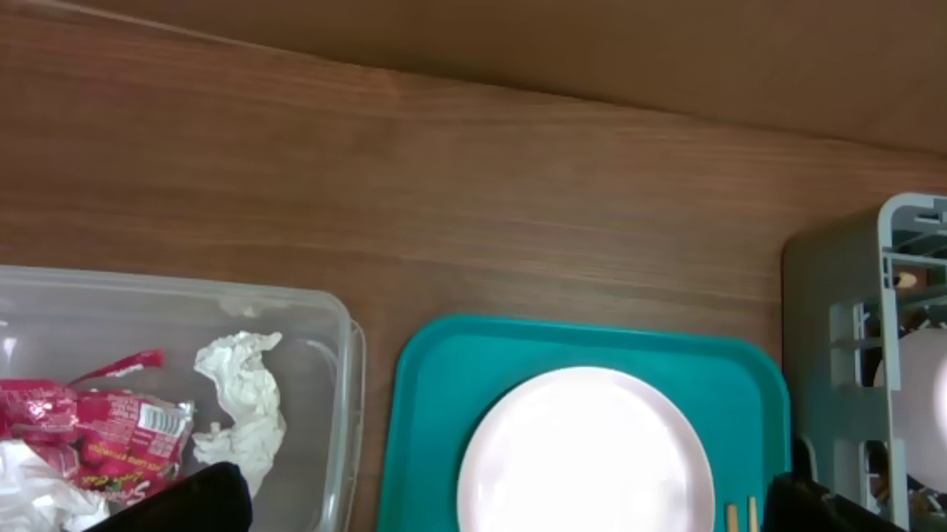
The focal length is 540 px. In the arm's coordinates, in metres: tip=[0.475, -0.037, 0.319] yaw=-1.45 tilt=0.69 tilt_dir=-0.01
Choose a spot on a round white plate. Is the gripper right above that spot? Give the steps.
Round white plate: pixel (586, 484)
Spot straight below the gripper: (457, 439)
Error right in the image ≈ 0.096 m
Error up in the image ≈ -0.032 m
Image right, in the arm's axes = (cos(yaw), sin(yaw)) = (cos(-1.45), sin(-1.45)) = (0.121, -0.993)
Image up, in the arm's axes = (-sin(yaw), cos(yaw)) = (0.993, 0.121)
Move = error right * image right + error up * image up = 0.096 * (0.121, -0.993) + (-0.032) * (0.993, 0.121) = (-0.020, -0.099) m
Goal = tip + move = (0.475, -0.037) + (-0.020, -0.099) = (0.455, -0.136) m
Length of the move = sqrt((-0.020)^2 + (-0.099)^2) = 0.101 m
Lined up (within 0.02 m)? 0.101 >= 0.02, so no
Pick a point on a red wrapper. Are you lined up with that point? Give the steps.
Red wrapper: pixel (74, 442)
Spot straight below the gripper: (457, 439)
Error right in the image ≈ -0.259 m
Error up in the image ≈ -0.005 m
Image right, in the arm's axes = (cos(yaw), sin(yaw)) = (cos(-1.45), sin(-1.45)) = (0.121, -0.993)
Image up, in the arm's axes = (-sin(yaw), cos(yaw)) = (0.993, 0.121)
Move = error right * image right + error up * image up = -0.259 * (0.121, -0.993) + (-0.005) * (0.993, 0.121) = (-0.036, 0.257) m
Goal = tip + move = (0.475, -0.037) + (-0.036, 0.257) = (0.439, 0.220) m
Length of the move = sqrt((-0.036)^2 + 0.257^2) = 0.260 m
Lined up (within 0.02 m)? 0.260 >= 0.02, so no
